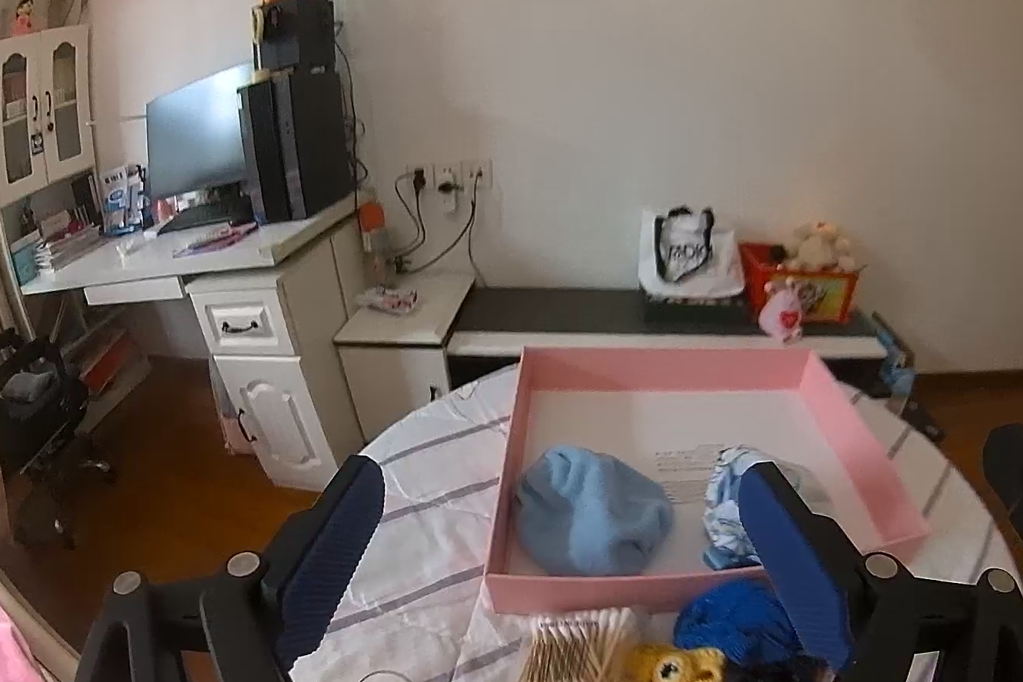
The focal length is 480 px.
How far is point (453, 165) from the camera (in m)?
1.281
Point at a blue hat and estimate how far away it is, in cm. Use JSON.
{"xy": [589, 515], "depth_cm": 28.3}
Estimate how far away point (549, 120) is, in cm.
121.3
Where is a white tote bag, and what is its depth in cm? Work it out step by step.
Position in the image: (687, 256)
Endpoints: (639, 253), (738, 253)
Span in pixels = 738 - 639 = 99 px
True span ~ 27.6 cm
Depth = focal length * true span / span in pixels = 480 * 27.6 / 99 = 133.8 cm
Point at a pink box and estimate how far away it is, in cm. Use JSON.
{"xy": [636, 405], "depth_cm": 43.3}
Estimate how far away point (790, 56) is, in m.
1.067
